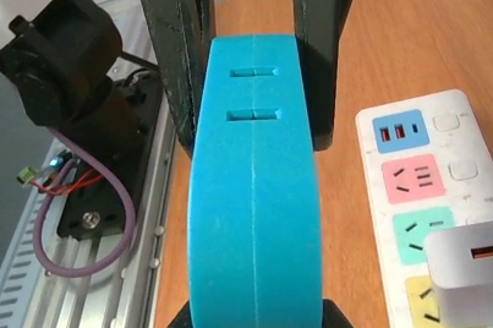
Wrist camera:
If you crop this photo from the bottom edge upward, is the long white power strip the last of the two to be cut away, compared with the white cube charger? yes
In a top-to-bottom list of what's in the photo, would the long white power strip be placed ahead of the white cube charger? yes
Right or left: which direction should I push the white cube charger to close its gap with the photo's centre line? left
